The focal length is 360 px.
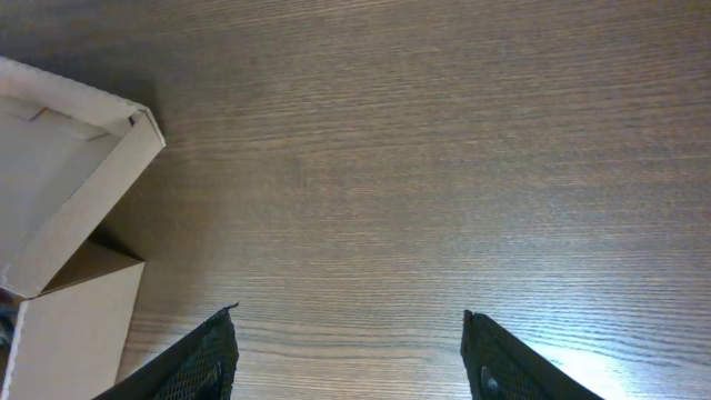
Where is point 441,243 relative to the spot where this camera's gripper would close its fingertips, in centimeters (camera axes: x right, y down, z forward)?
(6.8, -0.1, 17.9)

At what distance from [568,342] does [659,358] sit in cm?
6.0

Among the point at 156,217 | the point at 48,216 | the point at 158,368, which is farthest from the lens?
the point at 156,217

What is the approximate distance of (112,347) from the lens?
0.307 meters

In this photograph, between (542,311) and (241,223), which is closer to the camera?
(542,311)

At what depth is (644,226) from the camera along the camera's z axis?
0.249 m

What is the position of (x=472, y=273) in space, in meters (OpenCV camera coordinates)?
(0.091, 0.057, 0.271)

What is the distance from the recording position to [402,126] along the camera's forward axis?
27.1 centimetres

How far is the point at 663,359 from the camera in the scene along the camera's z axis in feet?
0.834

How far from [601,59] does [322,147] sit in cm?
20.6

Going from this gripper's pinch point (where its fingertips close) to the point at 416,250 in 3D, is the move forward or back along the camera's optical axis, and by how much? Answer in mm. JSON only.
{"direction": "forward", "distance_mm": 182}

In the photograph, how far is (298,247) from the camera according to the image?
0.292 meters

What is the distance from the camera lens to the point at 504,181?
0.861 ft

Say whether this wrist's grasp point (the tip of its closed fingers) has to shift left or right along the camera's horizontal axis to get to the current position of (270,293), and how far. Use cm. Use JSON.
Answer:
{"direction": "left", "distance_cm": 6.8}

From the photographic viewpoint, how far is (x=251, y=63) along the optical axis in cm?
28.7

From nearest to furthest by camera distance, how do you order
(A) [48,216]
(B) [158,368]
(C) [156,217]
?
(B) [158,368]
(A) [48,216]
(C) [156,217]

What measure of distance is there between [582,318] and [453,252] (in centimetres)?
10.3

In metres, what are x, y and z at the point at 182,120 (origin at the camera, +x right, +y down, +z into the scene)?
(-0.142, -0.066, 0.301)

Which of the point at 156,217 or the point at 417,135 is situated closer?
the point at 417,135

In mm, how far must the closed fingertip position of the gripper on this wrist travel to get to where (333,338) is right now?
215

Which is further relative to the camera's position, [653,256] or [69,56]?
[69,56]

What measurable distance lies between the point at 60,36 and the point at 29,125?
83 mm

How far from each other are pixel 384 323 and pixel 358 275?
0.044 meters

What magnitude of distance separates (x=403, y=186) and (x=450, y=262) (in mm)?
68

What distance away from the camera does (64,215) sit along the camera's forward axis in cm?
22.7

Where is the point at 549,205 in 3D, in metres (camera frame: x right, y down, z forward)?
(0.142, 0.004, 0.259)

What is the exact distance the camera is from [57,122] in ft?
0.999
